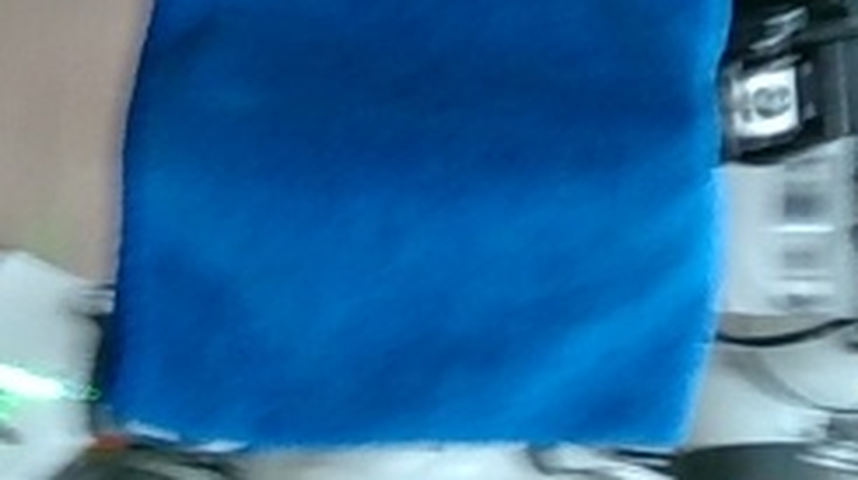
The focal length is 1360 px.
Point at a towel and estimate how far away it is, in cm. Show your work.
Position in the image: (418, 204)
Edge pixels: (129, 141), (717, 163)
Span in pixels = √((717 − 129)² + (163 − 141)²) = 588 px
Real span ≈ 13.4 cm
Depth = focal length × real span / span in pixels = 1360 × 13.4 / 588 = 31.0 cm
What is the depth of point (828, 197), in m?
0.547
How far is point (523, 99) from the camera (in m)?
0.308
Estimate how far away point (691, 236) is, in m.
0.312
